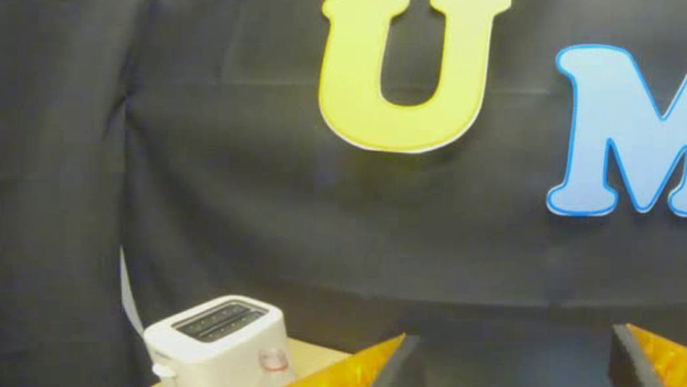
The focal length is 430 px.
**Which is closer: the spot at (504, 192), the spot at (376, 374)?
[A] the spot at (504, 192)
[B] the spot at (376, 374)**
B

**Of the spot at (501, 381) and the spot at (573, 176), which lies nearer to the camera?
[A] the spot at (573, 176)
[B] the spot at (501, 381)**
B

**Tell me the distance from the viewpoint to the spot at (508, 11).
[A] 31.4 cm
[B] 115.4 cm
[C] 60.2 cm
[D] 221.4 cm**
C

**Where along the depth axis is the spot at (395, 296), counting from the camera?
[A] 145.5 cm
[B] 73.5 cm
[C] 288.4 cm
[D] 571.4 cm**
B

